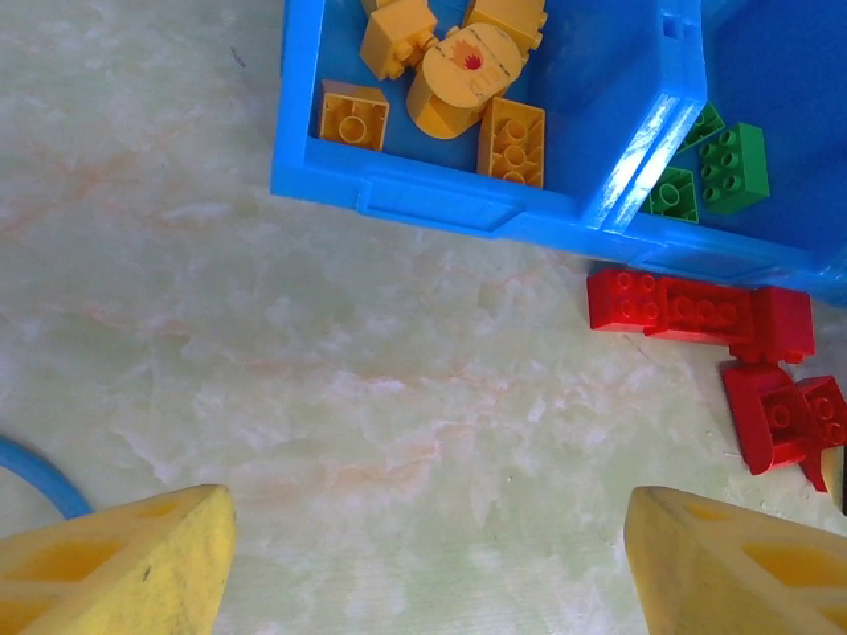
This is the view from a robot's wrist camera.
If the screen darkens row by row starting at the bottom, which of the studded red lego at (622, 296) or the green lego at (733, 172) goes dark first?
the studded red lego

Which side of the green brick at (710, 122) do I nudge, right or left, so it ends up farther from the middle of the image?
left

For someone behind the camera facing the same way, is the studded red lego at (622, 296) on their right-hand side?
yes

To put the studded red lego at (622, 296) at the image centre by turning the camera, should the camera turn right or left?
right

